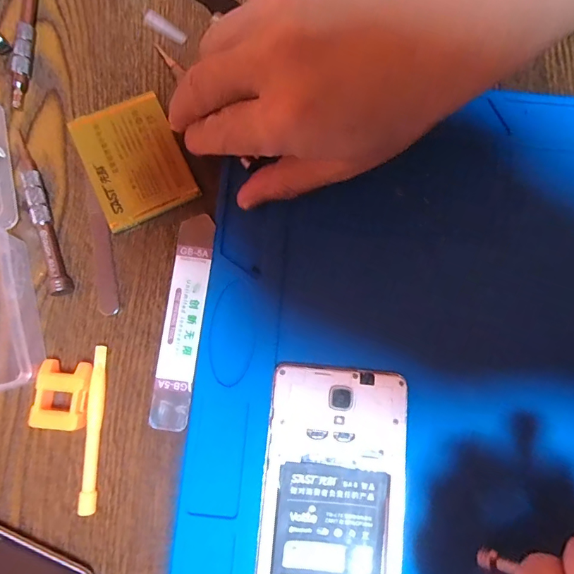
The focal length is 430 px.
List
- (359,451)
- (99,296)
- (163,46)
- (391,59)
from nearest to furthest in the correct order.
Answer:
(391,59) → (359,451) → (99,296) → (163,46)

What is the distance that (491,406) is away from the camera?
23.1 centimetres

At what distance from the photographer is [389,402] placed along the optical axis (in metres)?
0.221

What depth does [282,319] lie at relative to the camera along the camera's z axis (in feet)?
0.779

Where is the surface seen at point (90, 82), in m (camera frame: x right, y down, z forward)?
(-0.122, -0.127, 0.267)

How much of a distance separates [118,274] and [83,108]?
0.108 metres

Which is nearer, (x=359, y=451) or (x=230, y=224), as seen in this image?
(x=359, y=451)

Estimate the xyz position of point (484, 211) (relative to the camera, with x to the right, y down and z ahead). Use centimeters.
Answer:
(11.4, -4.4, 25.0)

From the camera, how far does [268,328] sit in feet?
0.780

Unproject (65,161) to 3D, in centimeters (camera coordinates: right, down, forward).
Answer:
(-13.2, -7.5, 25.6)

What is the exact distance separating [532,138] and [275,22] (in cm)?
17.5

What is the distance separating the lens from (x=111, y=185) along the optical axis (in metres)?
0.248

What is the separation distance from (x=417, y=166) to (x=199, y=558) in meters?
0.241

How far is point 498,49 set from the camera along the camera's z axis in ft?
0.610

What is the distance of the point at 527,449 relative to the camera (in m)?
0.227

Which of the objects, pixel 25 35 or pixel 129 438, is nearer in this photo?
pixel 129 438

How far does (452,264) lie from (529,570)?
14.5cm

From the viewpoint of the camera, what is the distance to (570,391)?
0.231m

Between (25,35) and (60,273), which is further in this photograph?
(25,35)

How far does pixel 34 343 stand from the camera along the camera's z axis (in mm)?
236

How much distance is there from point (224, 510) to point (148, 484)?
4.2 centimetres

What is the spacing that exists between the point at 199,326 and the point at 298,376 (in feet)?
0.201

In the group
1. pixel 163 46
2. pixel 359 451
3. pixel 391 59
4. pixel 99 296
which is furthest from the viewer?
pixel 163 46
